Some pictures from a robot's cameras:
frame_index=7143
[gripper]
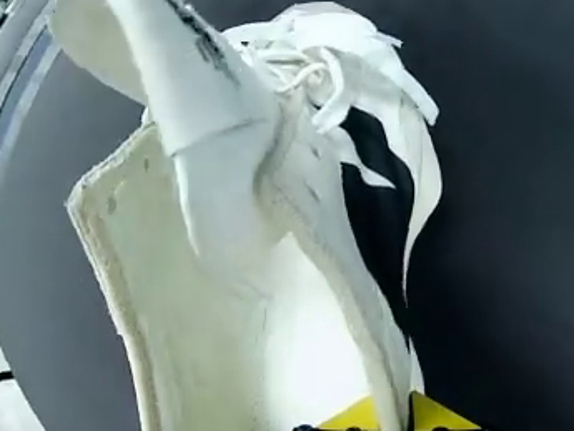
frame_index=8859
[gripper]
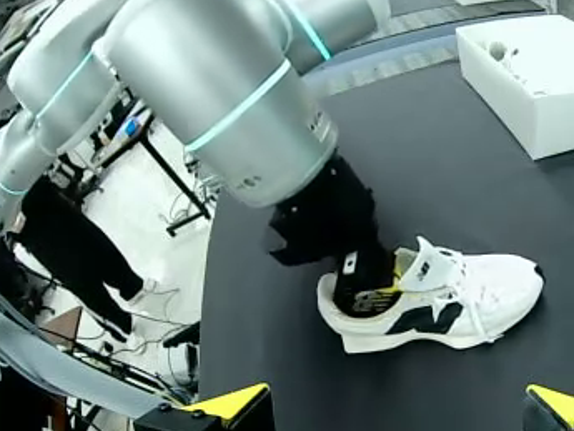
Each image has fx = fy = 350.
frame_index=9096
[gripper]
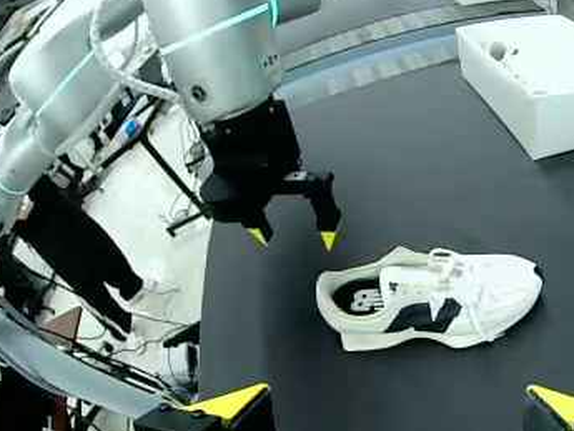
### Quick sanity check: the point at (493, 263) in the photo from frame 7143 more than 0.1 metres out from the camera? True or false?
True

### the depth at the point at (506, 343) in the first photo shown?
Approximately 0.176 metres

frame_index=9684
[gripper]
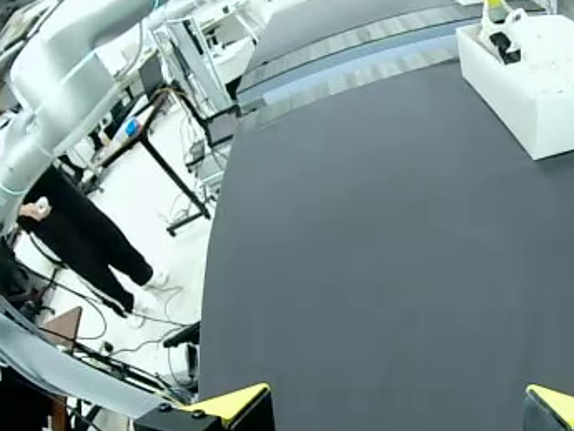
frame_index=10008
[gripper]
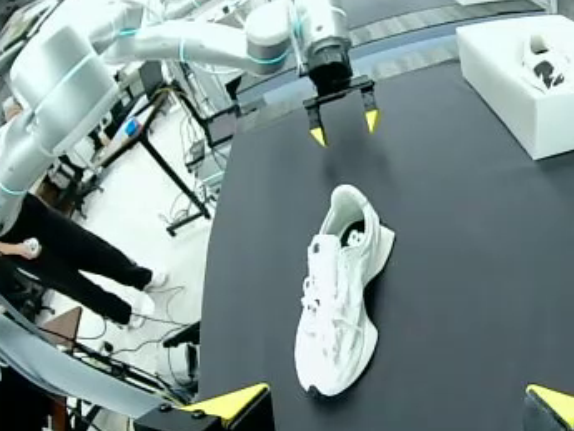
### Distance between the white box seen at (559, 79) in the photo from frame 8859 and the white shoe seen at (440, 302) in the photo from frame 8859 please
Approximately 0.610 metres

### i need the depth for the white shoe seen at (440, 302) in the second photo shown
Approximately 0.363 metres

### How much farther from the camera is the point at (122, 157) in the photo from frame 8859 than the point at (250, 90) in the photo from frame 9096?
4.164 metres

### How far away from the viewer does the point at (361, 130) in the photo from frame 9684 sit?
Approximately 0.783 metres

